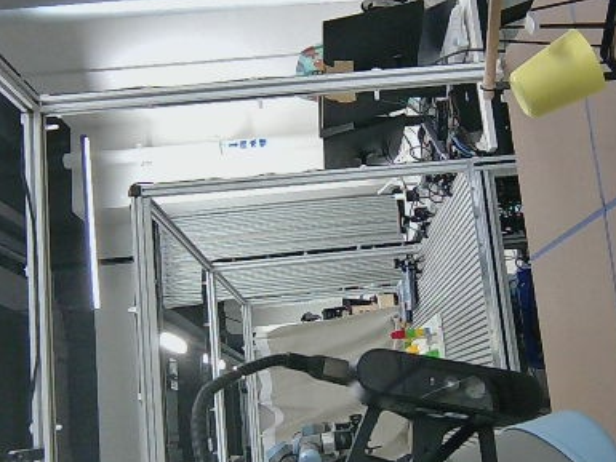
The distance from the camera to the point at (40, 179) minus the distance to the point at (612, 21) comes out to 0.53 m.
The distance from the camera to the point at (404, 23) minus the distance to the point at (576, 341) comes out to 1.09 m.
The distance from the camera to the point at (293, 186) minus the distance to the point at (466, 450) comes out to 1.85 m.
From the point at (404, 23) to the point at (40, 179) it is 1.25 m.
The distance between the lens and the point at (37, 304) is 1.39 m.
Going straight from the point at (612, 21) to the point at (37, 304) covers 1.07 m.
